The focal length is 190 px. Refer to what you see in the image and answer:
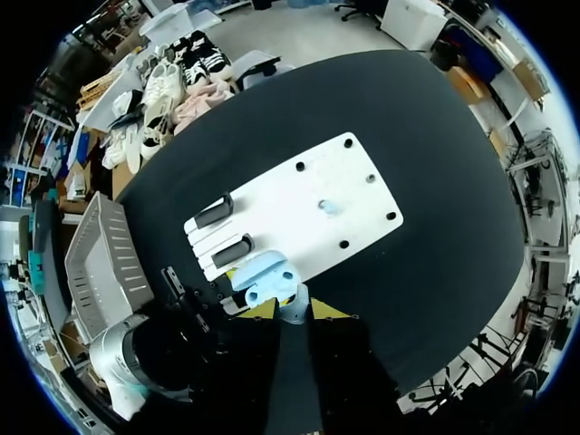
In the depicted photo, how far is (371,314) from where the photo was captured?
10.00 inches

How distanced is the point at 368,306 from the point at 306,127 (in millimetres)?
290

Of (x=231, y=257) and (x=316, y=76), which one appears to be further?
(x=316, y=76)

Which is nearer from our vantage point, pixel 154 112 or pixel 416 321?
pixel 416 321

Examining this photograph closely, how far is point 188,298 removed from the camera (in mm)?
157

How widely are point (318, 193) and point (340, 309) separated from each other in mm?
170

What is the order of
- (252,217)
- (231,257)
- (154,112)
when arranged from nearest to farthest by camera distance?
(231,257)
(252,217)
(154,112)

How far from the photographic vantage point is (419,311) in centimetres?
24.8

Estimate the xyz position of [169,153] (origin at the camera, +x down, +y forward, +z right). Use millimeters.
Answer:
(-139, 285, -233)

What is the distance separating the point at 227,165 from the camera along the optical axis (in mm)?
274

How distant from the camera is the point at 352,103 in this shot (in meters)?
0.27

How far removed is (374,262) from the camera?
25.5 cm

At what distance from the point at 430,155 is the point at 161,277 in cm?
52.1

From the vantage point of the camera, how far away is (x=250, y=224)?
0.26 m

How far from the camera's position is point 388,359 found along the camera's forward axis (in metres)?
0.25

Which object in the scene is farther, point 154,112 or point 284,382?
point 154,112

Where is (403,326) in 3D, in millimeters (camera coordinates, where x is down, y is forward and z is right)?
(166, 250, 183)

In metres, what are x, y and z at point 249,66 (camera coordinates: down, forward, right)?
(-1.208, 1.027, -0.333)

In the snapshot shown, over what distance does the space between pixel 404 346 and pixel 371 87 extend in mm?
475

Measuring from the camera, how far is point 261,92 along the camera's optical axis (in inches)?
10.90

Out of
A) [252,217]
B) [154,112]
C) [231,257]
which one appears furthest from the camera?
[154,112]

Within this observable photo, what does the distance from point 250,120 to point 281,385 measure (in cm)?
46.2

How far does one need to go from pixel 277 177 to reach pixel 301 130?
86 millimetres
